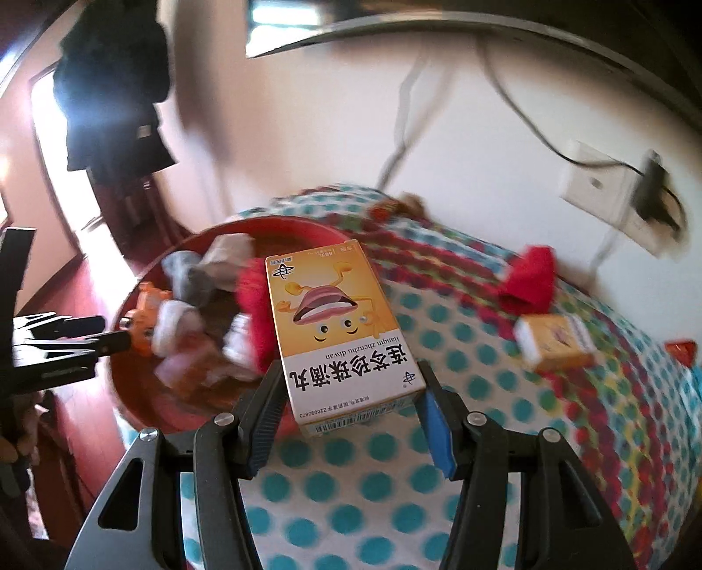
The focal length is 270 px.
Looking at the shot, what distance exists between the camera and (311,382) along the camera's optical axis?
0.301 ft

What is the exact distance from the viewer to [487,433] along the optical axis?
6.5 cm

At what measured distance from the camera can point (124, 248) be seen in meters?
1.605

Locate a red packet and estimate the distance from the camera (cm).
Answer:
(529, 278), 26.2 cm

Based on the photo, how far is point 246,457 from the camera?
6.3 cm

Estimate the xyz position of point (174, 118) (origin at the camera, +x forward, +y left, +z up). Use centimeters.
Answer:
(76.6, 73.9, 75.3)

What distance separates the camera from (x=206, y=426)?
0.219 feet

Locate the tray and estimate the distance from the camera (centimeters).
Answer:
(132,395), 20.2 centimeters

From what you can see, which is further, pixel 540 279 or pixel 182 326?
pixel 540 279

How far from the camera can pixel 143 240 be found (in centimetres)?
163.1

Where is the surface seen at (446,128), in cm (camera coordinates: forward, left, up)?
(31.0, -13.6, 23.9)

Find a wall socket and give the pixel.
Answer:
[614, 193]

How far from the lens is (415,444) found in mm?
187

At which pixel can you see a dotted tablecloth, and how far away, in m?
[351,482], 0.167 m

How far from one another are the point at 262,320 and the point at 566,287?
405 mm

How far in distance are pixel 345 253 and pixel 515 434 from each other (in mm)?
109

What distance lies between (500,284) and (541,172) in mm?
164

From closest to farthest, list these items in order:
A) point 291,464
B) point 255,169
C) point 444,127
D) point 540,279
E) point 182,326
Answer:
point 291,464 < point 182,326 < point 540,279 < point 444,127 < point 255,169

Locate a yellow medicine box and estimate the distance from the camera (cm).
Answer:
(334, 325), 10.7 cm

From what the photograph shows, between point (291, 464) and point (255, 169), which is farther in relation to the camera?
point (255, 169)

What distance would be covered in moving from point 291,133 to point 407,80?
29.0 centimetres

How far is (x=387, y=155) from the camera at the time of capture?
397 mm
